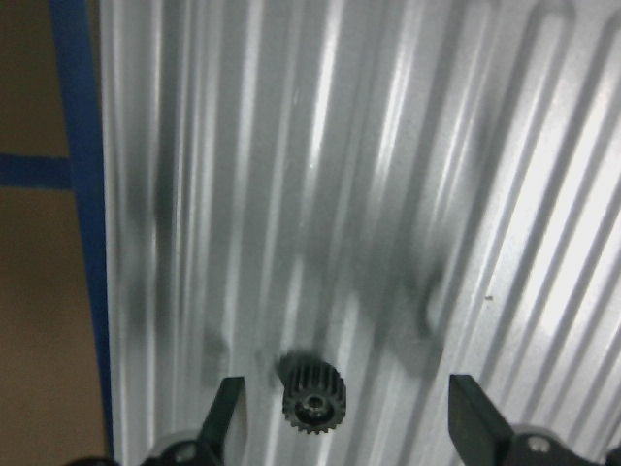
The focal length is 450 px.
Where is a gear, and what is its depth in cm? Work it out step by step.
Pixel: (313, 398)
Edges: (314, 361), (314, 432)
Apparent size = 432 - 361 = 71 px
True size ≈ 2.3 cm
Depth = focal length * true size / apparent size = 450 * 2.3 / 71 = 14.6 cm
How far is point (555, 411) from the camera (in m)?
0.165
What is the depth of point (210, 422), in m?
0.122
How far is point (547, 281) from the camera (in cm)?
14.5
